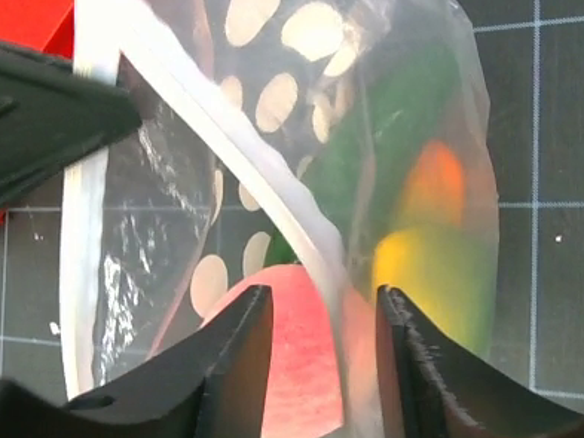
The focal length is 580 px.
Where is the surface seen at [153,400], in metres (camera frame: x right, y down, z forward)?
(-0.017, 0.023, 0.074)

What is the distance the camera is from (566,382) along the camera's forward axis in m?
0.317

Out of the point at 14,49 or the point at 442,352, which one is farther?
the point at 14,49

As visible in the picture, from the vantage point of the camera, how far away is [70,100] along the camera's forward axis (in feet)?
0.556

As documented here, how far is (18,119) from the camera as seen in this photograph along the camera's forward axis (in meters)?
0.164

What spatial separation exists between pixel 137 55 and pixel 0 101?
39 mm

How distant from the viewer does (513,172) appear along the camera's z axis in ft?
1.103

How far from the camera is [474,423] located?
0.064 meters

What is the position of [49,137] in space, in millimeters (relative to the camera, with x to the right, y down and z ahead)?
(-69, -23, 171)

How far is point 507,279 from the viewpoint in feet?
1.095

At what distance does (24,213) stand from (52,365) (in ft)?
0.419

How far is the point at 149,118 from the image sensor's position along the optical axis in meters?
0.194

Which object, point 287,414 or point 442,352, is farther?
point 287,414

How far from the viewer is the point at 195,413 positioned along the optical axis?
0.075 m

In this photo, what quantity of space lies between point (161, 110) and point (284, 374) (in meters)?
0.103

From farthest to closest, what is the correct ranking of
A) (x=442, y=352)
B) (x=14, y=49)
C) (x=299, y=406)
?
(x=299, y=406)
(x=14, y=49)
(x=442, y=352)

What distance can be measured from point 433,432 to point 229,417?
0.035 meters

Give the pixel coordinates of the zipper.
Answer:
(228, 135)
